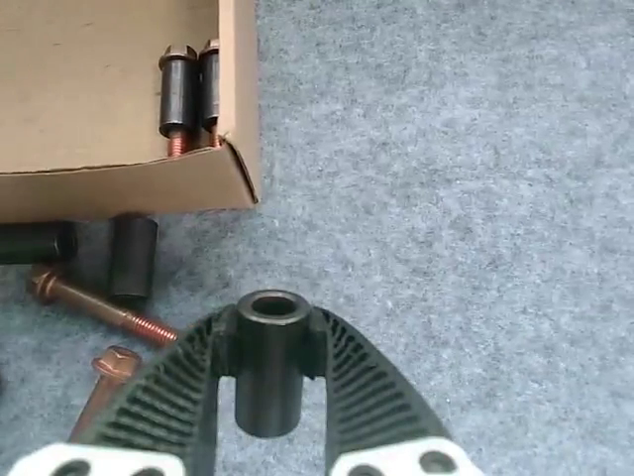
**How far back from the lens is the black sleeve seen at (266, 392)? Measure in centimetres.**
11.7 cm

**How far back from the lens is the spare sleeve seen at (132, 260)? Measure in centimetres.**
19.1 cm

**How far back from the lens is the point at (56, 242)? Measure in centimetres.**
19.4 cm

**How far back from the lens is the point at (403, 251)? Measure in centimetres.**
20.3 cm

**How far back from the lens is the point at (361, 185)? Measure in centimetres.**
21.2 cm

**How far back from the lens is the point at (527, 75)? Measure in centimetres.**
22.5 cm

